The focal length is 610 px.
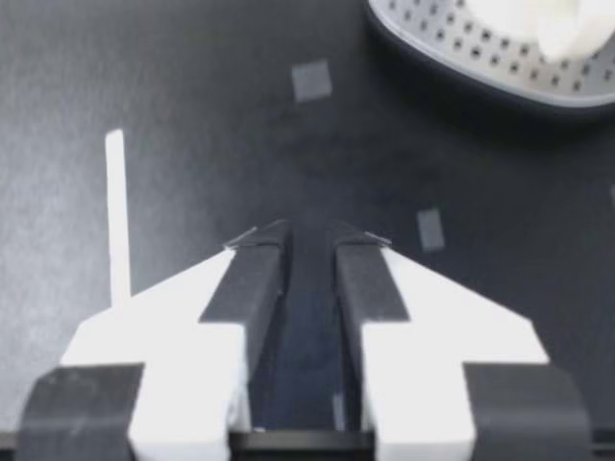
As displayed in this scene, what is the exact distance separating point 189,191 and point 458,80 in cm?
14.0

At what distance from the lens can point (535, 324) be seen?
0.899 ft

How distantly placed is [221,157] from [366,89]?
0.267 feet

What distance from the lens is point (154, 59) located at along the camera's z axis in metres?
0.330

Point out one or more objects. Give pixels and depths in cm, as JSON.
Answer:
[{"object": "tray", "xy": [480, 58], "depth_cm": 27.1}]

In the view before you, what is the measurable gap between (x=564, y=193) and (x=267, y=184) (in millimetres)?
142

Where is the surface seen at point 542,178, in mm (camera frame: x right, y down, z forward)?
(112, -29, 289)

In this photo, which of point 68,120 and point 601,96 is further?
point 68,120

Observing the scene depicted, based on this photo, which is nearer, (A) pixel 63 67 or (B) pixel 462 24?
(B) pixel 462 24

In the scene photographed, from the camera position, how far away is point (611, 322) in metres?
0.270

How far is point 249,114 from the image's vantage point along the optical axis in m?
0.315

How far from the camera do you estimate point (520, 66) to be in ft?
0.879

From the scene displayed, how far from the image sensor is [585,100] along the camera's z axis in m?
0.260

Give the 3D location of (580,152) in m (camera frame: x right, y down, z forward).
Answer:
(0.131, -0.041, 0.290)

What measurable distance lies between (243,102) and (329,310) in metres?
0.117

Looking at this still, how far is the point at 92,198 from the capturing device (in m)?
0.315

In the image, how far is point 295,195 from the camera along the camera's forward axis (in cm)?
30.3
